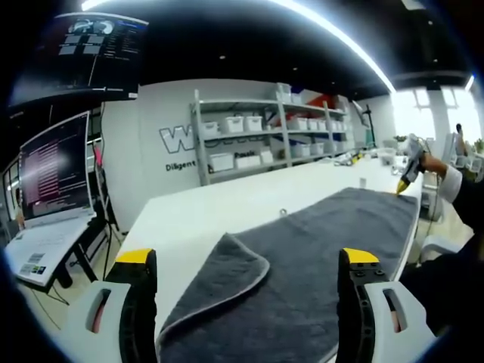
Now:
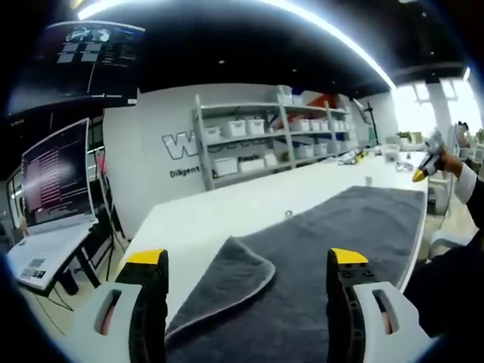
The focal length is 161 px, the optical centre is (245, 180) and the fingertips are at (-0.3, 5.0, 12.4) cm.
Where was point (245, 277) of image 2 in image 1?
[240, 273]
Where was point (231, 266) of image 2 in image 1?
[226, 262]
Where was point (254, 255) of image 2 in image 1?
[249, 252]
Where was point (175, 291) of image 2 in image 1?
[172, 285]
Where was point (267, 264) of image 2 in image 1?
[261, 260]
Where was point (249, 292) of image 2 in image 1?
[243, 287]
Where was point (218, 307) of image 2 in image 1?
[214, 301]
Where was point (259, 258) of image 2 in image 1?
[253, 254]
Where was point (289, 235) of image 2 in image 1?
[284, 233]
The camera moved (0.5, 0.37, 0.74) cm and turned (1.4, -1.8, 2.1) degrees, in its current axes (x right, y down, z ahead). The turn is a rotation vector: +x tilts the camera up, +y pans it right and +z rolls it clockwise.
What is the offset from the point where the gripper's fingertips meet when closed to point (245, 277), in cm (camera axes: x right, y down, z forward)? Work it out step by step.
Match in image 1: (240, 273)
Lens distortion: too large to triangulate
Depth ≈ 21.6 cm
Right of the camera ≈ 0.1 cm
Down from the camera ≈ 15.0 cm
From the fingertips = (right, down, depth) - fingertips = (0.1, 15.0, 21.6) - (-0.3, 5.0, 12.4) = (0.4, 10.0, 9.2) cm
Between the fingers? no
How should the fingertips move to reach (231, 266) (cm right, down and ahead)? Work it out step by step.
Match in image 1: (226, 262)
Lens distortion: small
Corrected for the turn = (226, 262) rotated by (-1.4, 1.8, -2.1) degrees = (234, 267)
Parallax in x = 234 - 231 = 3 px, too small to triangulate
Depth ≈ 24.9 cm
Right of the camera ≈ -2.4 cm
Down from the camera ≈ 14.8 cm
From the fingertips = (right, down, depth) - fingertips = (-2.4, 14.8, 24.9) - (-0.3, 5.0, 12.4) = (-2.1, 9.8, 12.5) cm
Between the fingers? no
